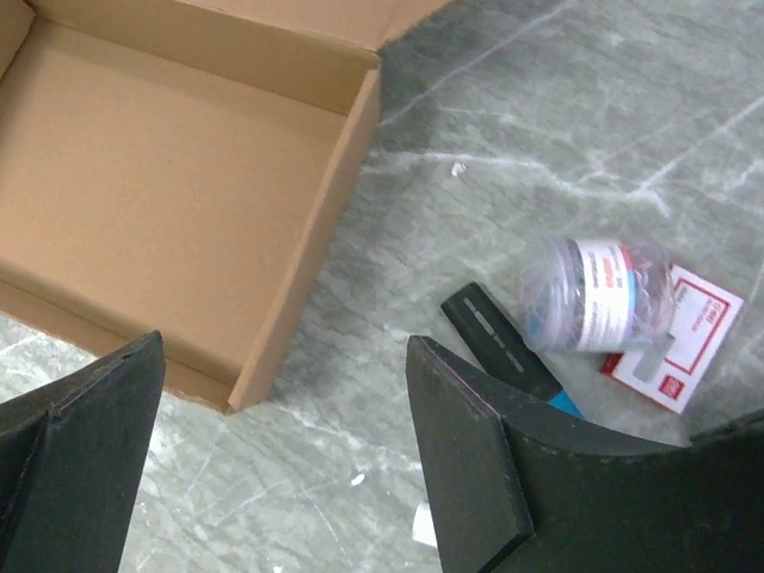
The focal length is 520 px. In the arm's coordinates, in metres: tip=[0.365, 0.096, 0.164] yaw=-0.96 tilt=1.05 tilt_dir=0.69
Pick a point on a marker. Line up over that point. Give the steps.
Marker: at (494, 340)
Spot straight below the gripper: (332, 362)
Gap right in the image ≈ 0.088 m
Gap up in the image ≈ 0.010 m
Image right, in the arm's axes = (cos(yaw), sin(yaw)) = (cos(-0.96), sin(-0.96)) = (0.574, -0.819)
Image up, in the arm's axes = (-sin(yaw), cos(yaw)) = (0.819, 0.574)
Move = gap right * image right + gap up * image up = 0.088 * (0.574, -0.819) + 0.010 * (0.819, 0.574) = (0.059, -0.066) m
Target = tip + move = (0.365, 0.096) + (0.059, -0.066) = (0.424, 0.030) m
Length of the move = sqrt(0.059^2 + (-0.066)^2) = 0.089 m
Lined up before moving (within 0.02 m)? 0.089 >= 0.02, so no
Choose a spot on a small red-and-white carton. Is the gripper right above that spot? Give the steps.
Small red-and-white carton: at (659, 370)
Spot straight below the gripper: (332, 362)
Gap right in the image ≈ 0.170 m
Gap up in the image ≈ -0.005 m
Image right, in the arm's axes = (cos(yaw), sin(yaw)) = (cos(-0.96), sin(-0.96)) = (0.574, -0.819)
Image up, in the arm's axes = (-sin(yaw), cos(yaw)) = (0.819, 0.574)
Move = gap right * image right + gap up * image up = 0.170 * (0.574, -0.819) + (-0.005) * (0.819, 0.574) = (0.093, -0.142) m
Target = tip + move = (0.365, 0.096) + (0.093, -0.142) = (0.458, -0.046) m
Length of the move = sqrt(0.093^2 + (-0.142)^2) = 0.170 m
Lined up (within 0.02 m)? 0.170 >= 0.02, so no
